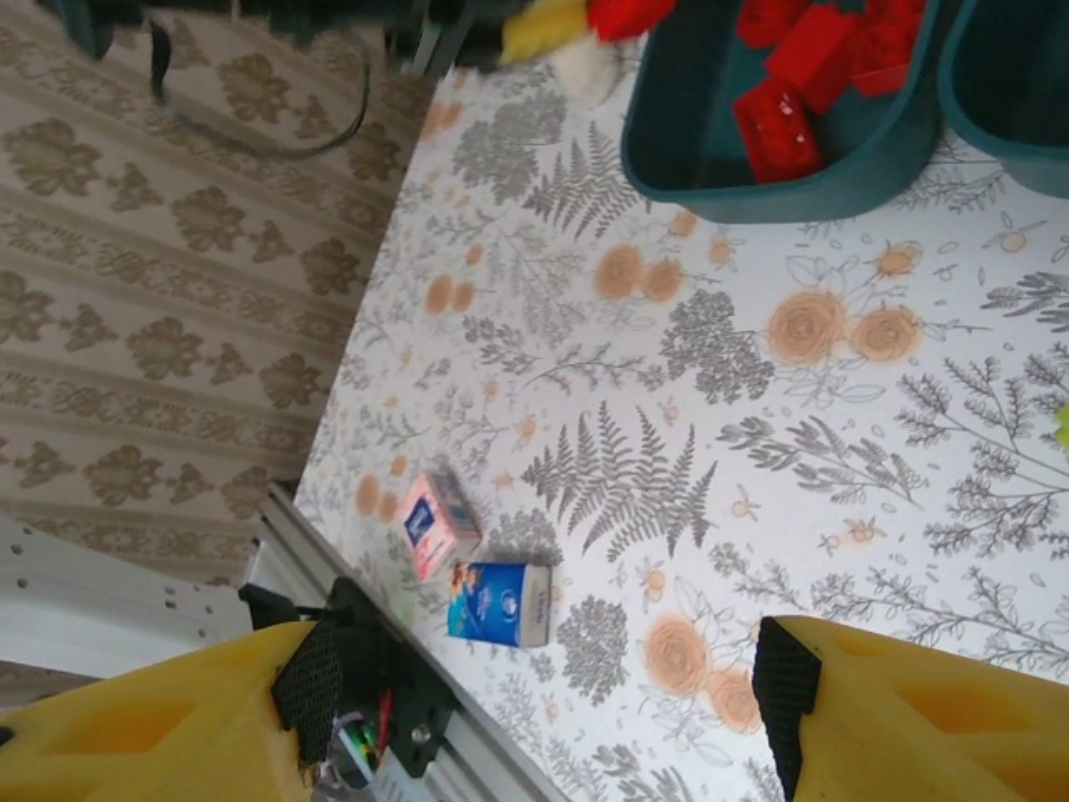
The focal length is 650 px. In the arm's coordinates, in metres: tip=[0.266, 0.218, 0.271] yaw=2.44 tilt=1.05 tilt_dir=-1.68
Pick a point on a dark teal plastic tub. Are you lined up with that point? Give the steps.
Dark teal plastic tub: pixel (1004, 71)
Spot straight below the gripper: (979, 641)
Error right in the image ≈ 0.068 m
Error up in the image ≈ 0.232 m
Image right, in the arm's axes = (cos(yaw), sin(yaw)) = (cos(2.44), sin(2.44)) = (-0.764, 0.645)
Image up, in the arm's axes = (-sin(yaw), cos(yaw)) = (-0.645, -0.764)
Move = error right × image right + error up × image up = 0.068 × (-0.764, 0.645) + 0.232 × (-0.645, -0.764) = (-0.202, -0.133) m
Target = tip + move = (0.266, 0.218) + (-0.202, -0.133) = (0.064, 0.085) m
Distance to move = √((-0.202)² + (-0.133)²) = 0.242 m
Lined up (within 0.02 m)? 0.242 ≥ 0.02, so no
